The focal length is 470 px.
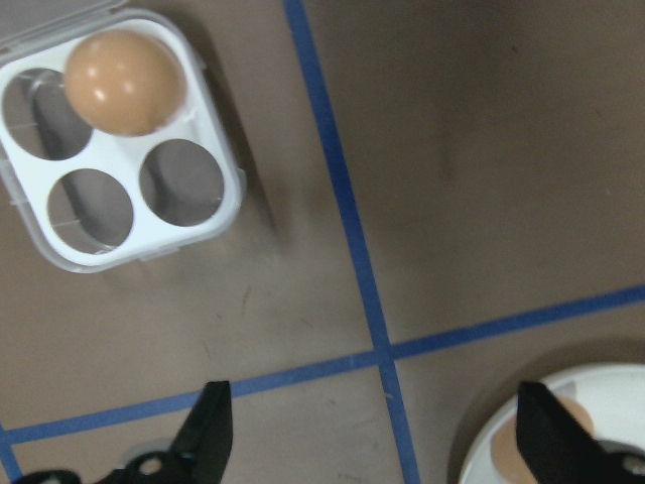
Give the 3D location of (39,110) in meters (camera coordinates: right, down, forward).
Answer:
(-0.137, -0.063, 0.223)

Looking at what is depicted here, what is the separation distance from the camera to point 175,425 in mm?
280

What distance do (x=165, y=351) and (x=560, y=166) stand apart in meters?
0.24

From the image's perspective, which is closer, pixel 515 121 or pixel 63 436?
pixel 515 121

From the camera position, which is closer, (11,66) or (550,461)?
(550,461)

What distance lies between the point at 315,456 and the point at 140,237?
0.553 ft

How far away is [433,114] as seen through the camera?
24.4cm

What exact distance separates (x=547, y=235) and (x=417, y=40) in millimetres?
126

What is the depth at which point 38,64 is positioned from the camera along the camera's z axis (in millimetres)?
203

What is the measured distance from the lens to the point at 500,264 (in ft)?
0.85

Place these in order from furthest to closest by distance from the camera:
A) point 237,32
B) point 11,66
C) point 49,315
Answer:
point 49,315, point 237,32, point 11,66

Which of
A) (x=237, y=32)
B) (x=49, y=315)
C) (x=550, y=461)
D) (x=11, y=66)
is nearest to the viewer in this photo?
(x=550, y=461)

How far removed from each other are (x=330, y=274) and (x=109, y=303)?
0.13 m

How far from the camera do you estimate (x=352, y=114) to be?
0.801 ft

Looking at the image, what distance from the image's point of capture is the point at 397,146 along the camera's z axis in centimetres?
24.8

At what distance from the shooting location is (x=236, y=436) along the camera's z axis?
282 mm

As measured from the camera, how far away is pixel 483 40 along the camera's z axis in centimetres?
23.7

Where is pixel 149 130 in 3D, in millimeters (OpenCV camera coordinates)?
(-72, -45, 189)

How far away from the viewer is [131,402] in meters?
0.28

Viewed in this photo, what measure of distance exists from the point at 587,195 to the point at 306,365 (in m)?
0.18

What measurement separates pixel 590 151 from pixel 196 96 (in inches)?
8.00

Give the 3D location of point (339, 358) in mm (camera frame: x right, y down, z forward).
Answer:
(7, 68, 272)

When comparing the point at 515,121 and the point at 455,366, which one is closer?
the point at 515,121
